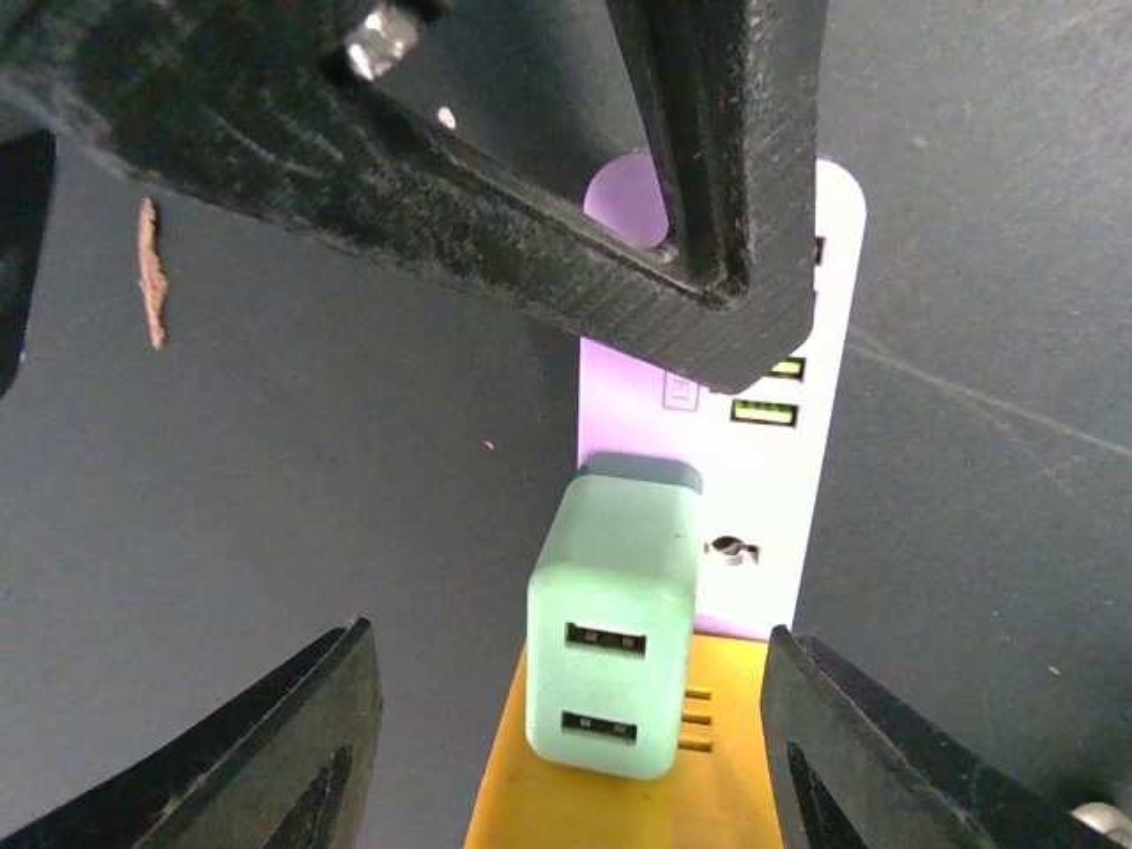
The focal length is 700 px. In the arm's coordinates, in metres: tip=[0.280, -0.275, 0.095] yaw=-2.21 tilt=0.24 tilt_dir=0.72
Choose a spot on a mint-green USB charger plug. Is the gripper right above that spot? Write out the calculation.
Mint-green USB charger plug: at (611, 591)
Spot straight below the gripper: (587, 625)
Offset right in the image ≈ 0.003 m
Offset up in the image ≈ 0.006 m
Image right, in the arm's axes = (cos(yaw), sin(yaw)) = (cos(-2.21), sin(-2.21)) = (-0.597, -0.803)
Image up, in the arm's axes = (-sin(yaw), cos(yaw)) = (0.803, -0.597)
Move = offset right × image right + offset up × image up = 0.003 × (-0.597, -0.803) + 0.006 × (0.803, -0.597) = (0.003, -0.006) m
New position = tip + move = (0.280, -0.275) + (0.003, -0.006) = (0.283, -0.281) m
Length of the move = √(0.003² + (-0.006)²) = 0.007 m
Lined up (within 0.02 m)? 0.007 < 0.02, so yes
